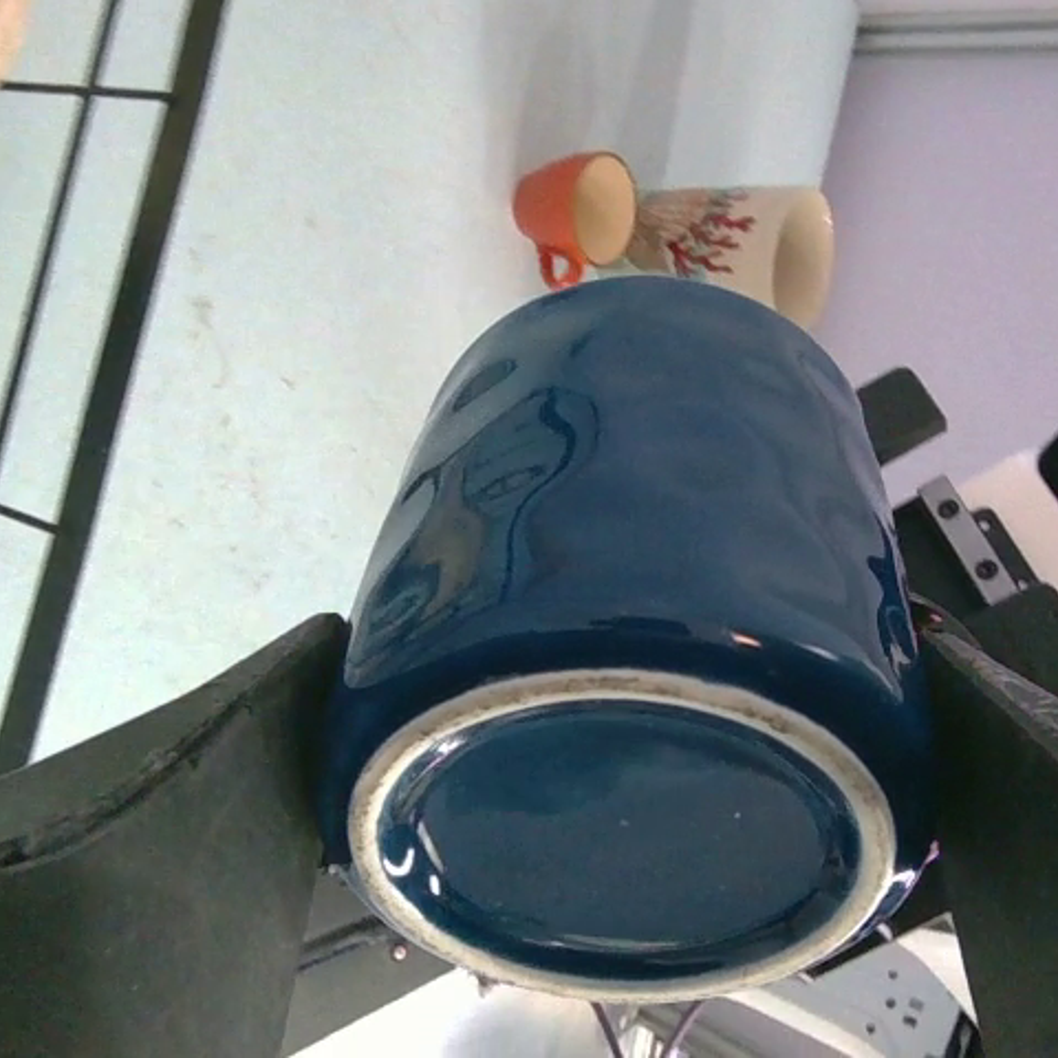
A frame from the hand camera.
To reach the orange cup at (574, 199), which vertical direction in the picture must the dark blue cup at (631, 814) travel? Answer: up
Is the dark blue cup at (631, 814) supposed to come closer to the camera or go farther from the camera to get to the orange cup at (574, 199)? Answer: farther
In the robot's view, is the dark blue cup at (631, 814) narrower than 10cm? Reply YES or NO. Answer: YES
